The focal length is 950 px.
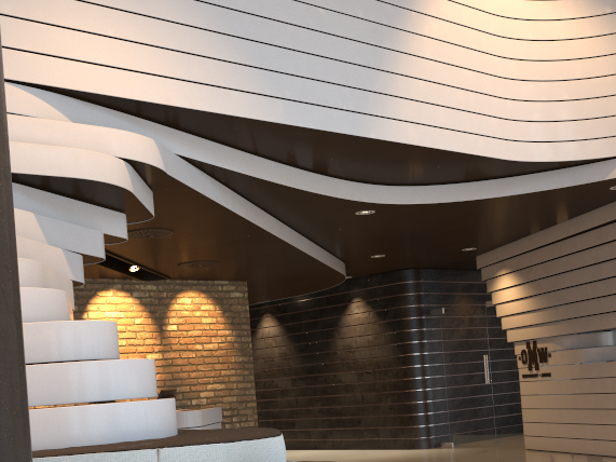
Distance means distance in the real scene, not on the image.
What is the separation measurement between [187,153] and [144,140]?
0.69m

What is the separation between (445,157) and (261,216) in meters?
1.71

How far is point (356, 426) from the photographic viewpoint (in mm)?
14796

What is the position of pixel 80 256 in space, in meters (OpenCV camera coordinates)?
(-1.37, 0.15, 5.72)

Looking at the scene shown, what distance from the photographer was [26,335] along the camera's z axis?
3911mm

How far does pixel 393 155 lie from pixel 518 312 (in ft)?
17.3

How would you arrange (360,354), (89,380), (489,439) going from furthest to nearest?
(360,354) → (489,439) → (89,380)

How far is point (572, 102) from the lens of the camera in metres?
8.75

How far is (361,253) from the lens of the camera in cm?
1223

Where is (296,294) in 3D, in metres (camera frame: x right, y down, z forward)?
(-0.19, 0.99, 14.98)

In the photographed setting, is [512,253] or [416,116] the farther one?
[512,253]

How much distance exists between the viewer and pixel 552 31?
884 cm

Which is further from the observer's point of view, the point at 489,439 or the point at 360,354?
the point at 360,354

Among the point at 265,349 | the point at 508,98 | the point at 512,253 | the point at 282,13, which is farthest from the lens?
the point at 265,349

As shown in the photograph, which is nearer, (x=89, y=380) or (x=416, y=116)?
(x=89, y=380)

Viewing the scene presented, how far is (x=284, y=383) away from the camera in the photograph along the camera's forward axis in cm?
1611

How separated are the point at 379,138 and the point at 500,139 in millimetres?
1522

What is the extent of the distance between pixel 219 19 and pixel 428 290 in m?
8.60

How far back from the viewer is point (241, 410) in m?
12.3

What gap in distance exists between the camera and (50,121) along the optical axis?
5.50 m

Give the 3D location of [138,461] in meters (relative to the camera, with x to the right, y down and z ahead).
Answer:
(-0.60, 0.81, 3.26)

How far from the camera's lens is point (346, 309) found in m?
15.1

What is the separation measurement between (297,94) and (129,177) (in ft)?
4.98
